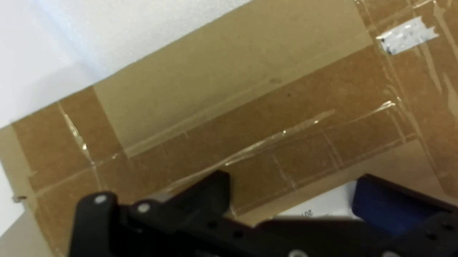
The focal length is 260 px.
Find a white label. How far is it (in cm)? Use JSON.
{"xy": [410, 34], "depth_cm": 14.2}
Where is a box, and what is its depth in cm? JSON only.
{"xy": [276, 99], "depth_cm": 14.8}
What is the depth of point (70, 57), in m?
0.171
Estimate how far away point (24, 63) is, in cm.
17.4
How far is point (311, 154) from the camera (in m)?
0.147
